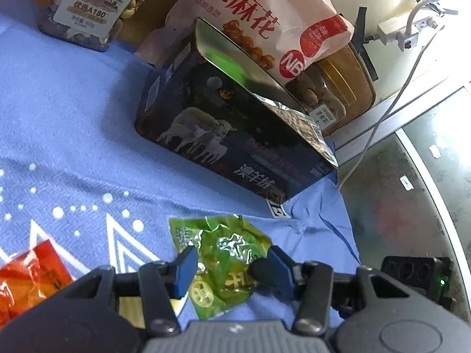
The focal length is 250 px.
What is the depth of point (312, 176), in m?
0.271
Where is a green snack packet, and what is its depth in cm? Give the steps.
Pixel: (229, 244)
Opposite edges: (215, 216), (240, 303)
Span in pixels = sqrt((240 - 215)^2 + (303 - 216)^2) = 91 px
True span ≈ 6.9 cm
Distance from the camera = focal length * true span / span in pixels = 250 * 6.9 / 91 = 19.0 cm
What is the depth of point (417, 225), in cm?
48.0
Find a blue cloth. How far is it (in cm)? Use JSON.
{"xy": [57, 161], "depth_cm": 11.4}
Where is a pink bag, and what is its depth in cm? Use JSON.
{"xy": [275, 13], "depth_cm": 23.3}
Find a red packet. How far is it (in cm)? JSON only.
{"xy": [37, 273], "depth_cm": 8.0}
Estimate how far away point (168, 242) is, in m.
0.151
